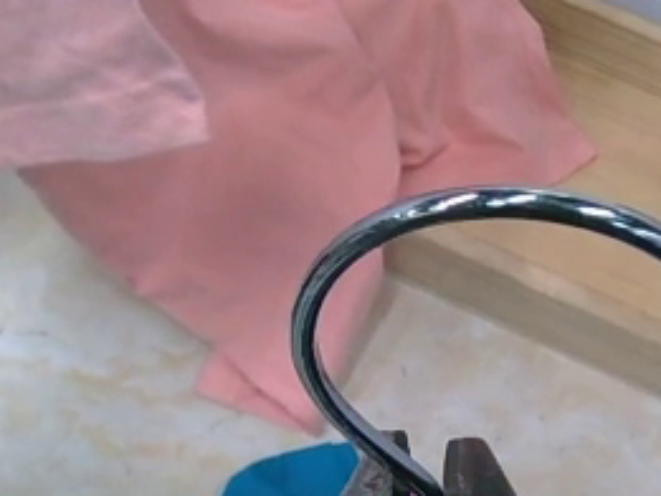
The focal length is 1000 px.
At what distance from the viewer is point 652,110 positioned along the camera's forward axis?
0.683m

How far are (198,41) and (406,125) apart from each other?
137mm

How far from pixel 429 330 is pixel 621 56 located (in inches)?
9.84

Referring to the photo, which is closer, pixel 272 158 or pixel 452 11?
pixel 272 158

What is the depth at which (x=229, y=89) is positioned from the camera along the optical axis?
0.585 meters

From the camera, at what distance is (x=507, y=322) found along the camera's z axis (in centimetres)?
58.4

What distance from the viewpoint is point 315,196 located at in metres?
0.563

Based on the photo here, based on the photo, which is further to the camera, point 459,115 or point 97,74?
point 459,115

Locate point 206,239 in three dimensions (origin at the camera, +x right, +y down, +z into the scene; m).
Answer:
(-0.069, -0.004, 0.583)

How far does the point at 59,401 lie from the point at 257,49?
0.223 m

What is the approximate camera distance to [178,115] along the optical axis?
1.185 feet

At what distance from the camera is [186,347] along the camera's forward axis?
1.901 ft

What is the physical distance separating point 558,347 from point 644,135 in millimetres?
184

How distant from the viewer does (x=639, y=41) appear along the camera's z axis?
2.184ft

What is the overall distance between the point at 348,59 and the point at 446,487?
1.616 ft

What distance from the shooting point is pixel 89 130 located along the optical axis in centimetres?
37.7

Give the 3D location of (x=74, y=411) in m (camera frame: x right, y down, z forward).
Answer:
(-0.137, 0.090, 0.557)

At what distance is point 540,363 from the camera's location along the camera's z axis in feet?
1.898

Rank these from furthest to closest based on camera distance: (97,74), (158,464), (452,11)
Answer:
(452,11) → (158,464) → (97,74)

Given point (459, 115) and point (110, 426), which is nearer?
point (110, 426)

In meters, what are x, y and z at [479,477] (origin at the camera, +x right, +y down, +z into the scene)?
(0.018, 0.028, 0.119)

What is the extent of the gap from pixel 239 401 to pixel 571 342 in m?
0.193

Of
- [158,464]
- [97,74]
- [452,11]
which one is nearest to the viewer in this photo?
[97,74]
